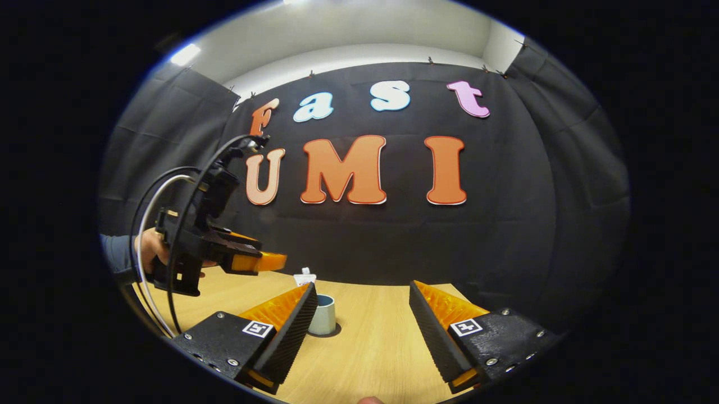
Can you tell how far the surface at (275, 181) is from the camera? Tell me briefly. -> The surface at (275, 181) sits about 77.6 cm away.
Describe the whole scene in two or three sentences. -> A fisheye view looks over a light wooden table, with a pair of black and orange gripper jaws in the foreground and a few items on the table. On the left, a person's hand holds another black and orange gripper with cables attached. Behind the table hangs a black cloth with colourful letters spelling "Fast UMI".
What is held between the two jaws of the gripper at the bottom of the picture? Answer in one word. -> Nothing
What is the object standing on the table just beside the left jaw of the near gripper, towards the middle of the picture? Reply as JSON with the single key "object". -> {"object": "cup"}
